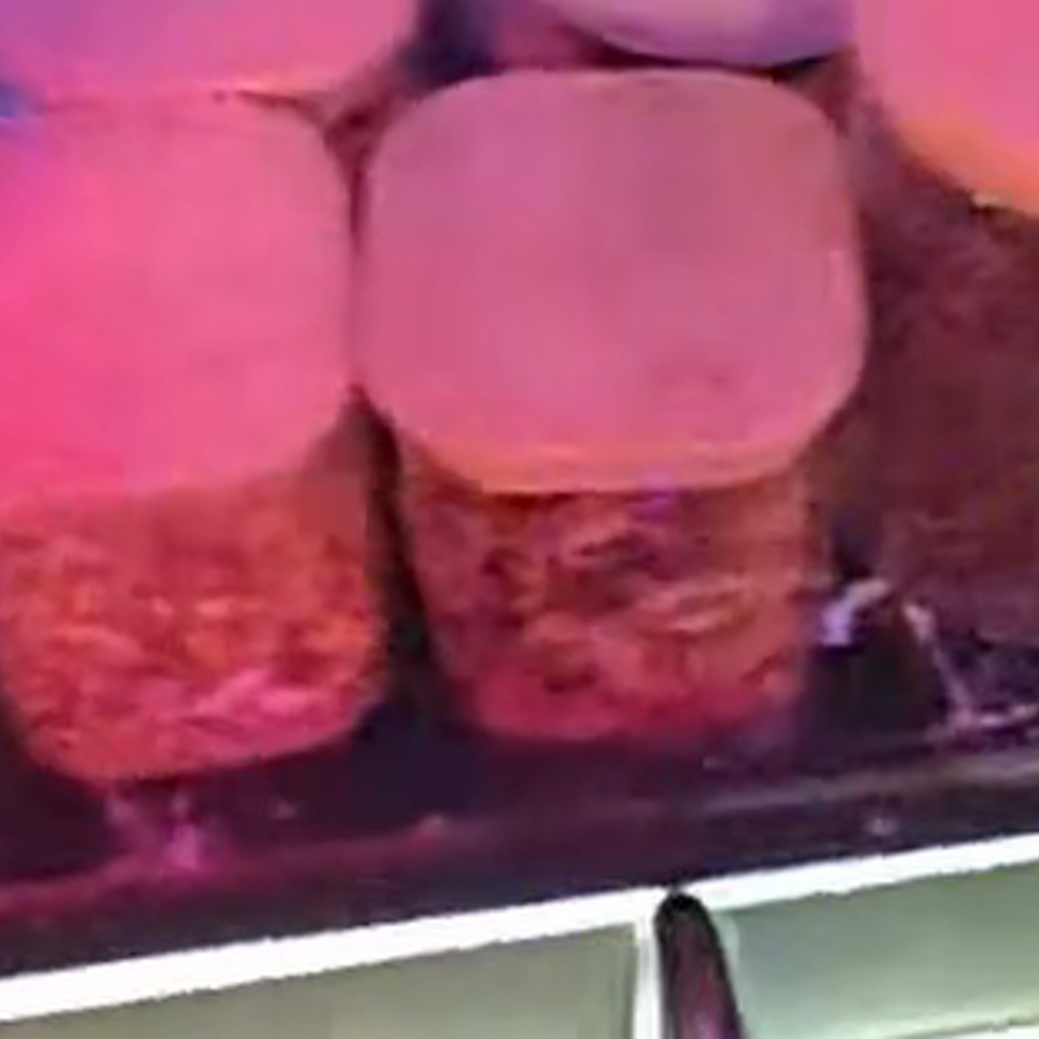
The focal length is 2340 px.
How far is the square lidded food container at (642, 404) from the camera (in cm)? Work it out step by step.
Edges: (608, 69), (608, 739)
Actual size ≈ 12.4 cm
Size in pixels = 739 - 69 = 670 px
Distance = focal length · actual size / size in pixels = 2340 · 12.4 / 670 = 43.3 cm
